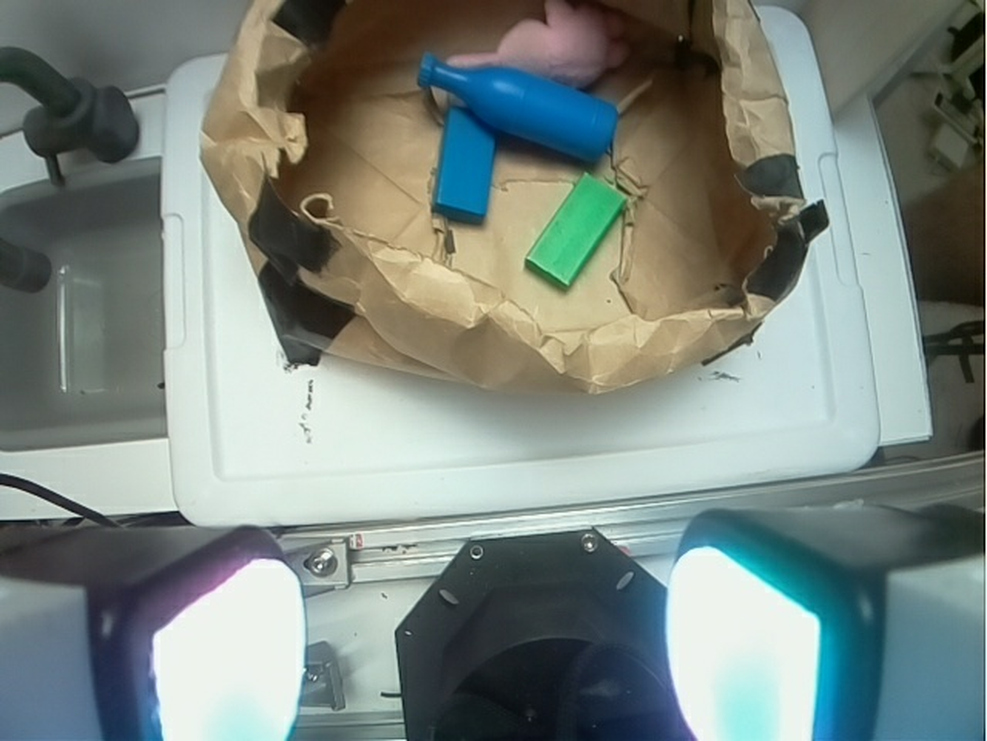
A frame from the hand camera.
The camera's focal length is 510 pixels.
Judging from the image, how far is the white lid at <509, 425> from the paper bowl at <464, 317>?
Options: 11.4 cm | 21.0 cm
11.4 cm
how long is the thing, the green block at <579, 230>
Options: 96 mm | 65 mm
65 mm
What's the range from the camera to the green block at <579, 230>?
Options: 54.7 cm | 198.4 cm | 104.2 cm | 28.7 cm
28.7 cm
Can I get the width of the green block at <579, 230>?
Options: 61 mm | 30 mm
30 mm
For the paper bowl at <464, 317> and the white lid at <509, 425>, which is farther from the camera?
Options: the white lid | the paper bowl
the white lid
